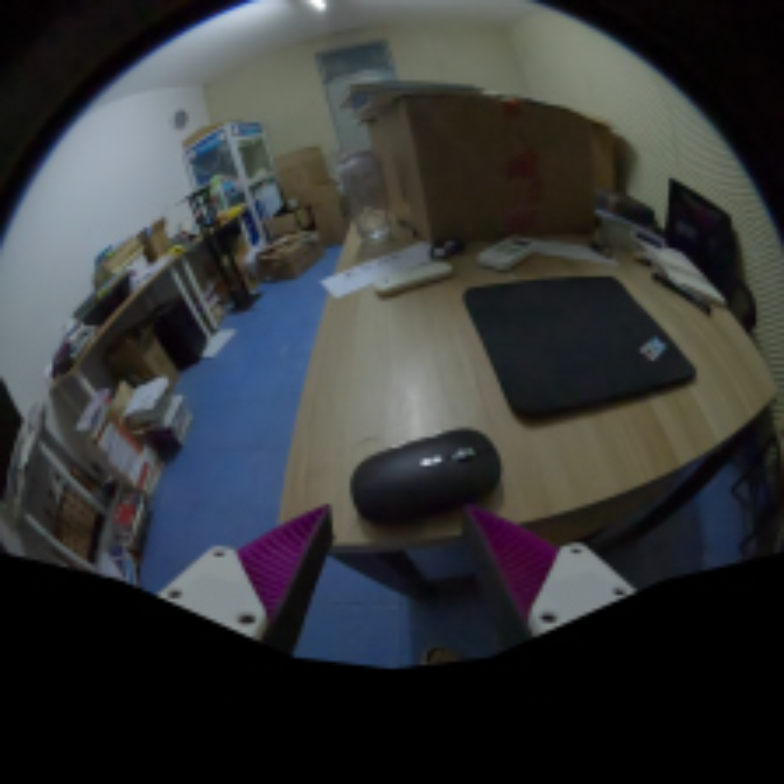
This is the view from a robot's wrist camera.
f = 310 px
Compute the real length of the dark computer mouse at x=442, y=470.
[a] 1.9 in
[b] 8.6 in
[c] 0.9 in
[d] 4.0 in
[d] 4.0 in
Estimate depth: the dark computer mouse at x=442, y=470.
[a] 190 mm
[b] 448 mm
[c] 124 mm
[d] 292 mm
[a] 190 mm
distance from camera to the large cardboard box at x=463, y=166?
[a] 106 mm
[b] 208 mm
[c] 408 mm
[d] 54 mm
[c] 408 mm
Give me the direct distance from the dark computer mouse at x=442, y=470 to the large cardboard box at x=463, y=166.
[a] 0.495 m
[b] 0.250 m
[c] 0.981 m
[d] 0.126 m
[a] 0.495 m
